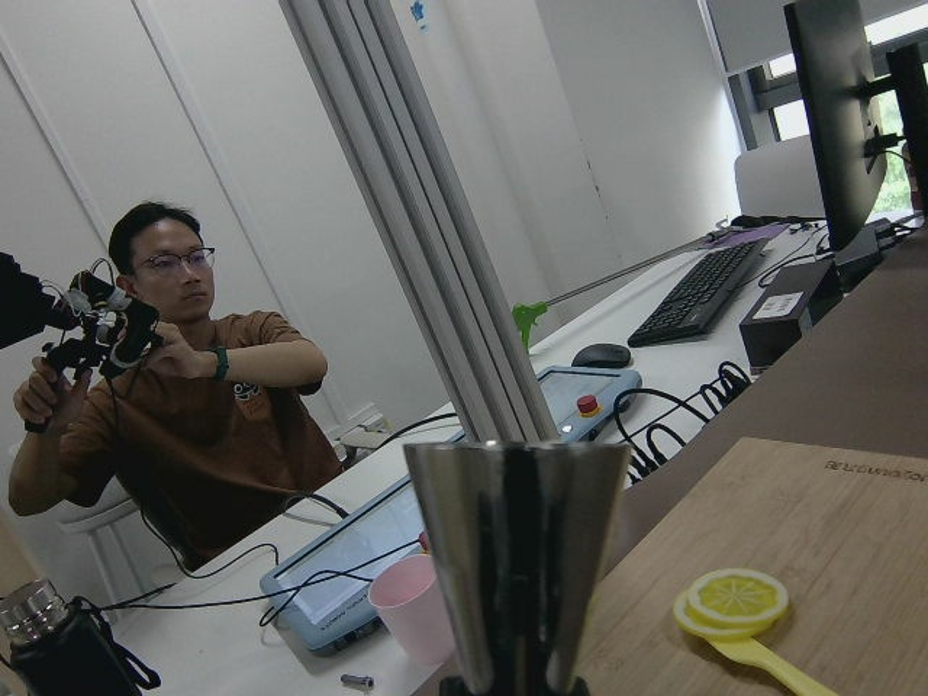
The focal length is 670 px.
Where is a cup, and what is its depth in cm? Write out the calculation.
Pixel: (408, 601)
Edges: (396, 563), (423, 665)
Size in the image = sqrt((423 - 396)^2 + (665 - 563)^2) = 106 px
Physical size ≈ 10.0 cm
Depth = focal length * physical size / size in the image = 670 * 10.0 / 106 = 63.2 cm
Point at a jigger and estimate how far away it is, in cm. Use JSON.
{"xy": [516, 514], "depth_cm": 11.8}
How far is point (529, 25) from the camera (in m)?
2.272
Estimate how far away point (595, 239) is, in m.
2.487
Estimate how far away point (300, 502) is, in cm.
115.3
